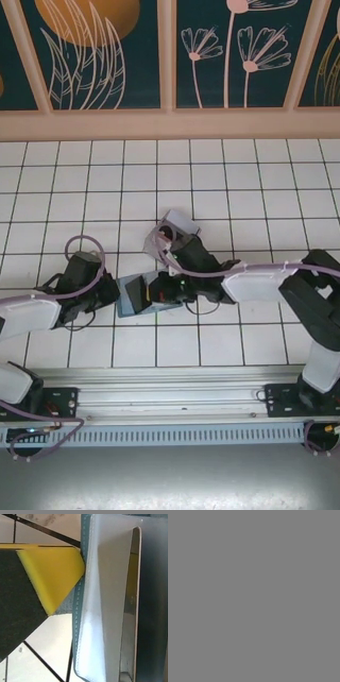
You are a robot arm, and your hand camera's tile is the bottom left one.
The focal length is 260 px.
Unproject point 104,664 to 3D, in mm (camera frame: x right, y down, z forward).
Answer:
(11, 35, 132)

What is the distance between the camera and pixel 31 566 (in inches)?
5.06

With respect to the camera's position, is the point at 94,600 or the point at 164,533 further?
the point at 94,600

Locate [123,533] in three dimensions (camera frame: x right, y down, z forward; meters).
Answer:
(0.018, -0.029, 0.114)

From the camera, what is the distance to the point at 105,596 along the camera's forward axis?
5.04 inches

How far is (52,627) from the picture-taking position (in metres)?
0.197

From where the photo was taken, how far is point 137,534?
105 millimetres

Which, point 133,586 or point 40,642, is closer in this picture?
point 133,586

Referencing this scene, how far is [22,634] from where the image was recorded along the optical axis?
135 mm

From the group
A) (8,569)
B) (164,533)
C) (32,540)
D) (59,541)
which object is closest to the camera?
(164,533)

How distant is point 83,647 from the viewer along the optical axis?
0.479 ft

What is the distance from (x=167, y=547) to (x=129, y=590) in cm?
2.4

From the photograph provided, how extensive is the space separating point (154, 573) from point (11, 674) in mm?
213

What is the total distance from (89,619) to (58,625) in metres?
0.054

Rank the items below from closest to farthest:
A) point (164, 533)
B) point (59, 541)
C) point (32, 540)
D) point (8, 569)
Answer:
point (164, 533), point (8, 569), point (59, 541), point (32, 540)

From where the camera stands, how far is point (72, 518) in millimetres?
163

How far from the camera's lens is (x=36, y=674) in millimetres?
226

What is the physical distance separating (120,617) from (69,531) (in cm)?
7.5

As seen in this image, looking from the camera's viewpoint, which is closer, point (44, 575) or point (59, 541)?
point (44, 575)

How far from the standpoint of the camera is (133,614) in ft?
0.344

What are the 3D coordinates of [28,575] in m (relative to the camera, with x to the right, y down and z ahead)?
(-0.026, -0.011, 0.129)

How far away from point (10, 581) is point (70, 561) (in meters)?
0.034

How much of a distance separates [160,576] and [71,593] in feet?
0.215
